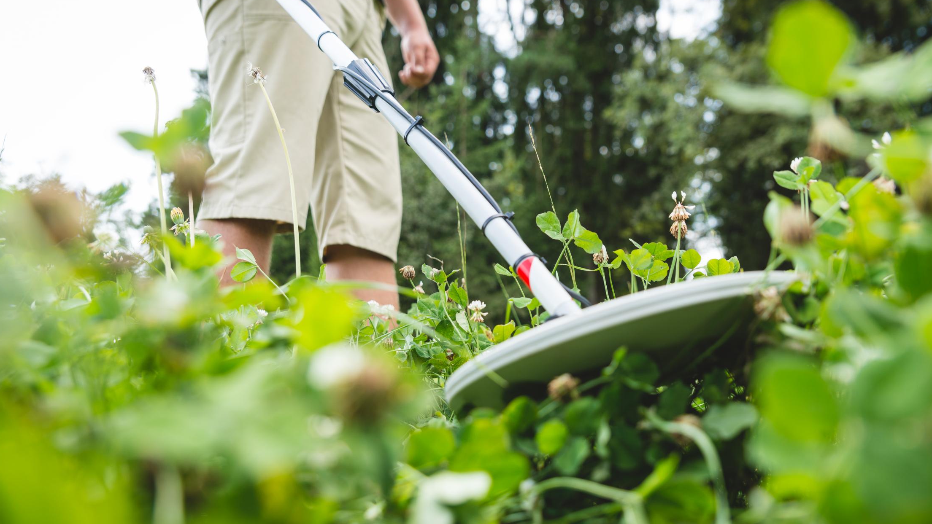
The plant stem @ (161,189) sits 60.1 cm from the camera.
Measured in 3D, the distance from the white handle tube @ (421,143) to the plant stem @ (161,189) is 32.0 cm.
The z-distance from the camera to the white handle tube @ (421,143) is 84.0 cm.
